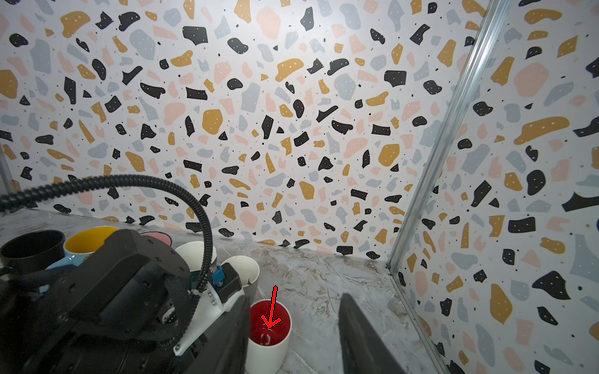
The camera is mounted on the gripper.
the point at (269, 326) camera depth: 41.7 cm
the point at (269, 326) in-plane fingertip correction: left: 4.7 cm, down: 33.6 cm
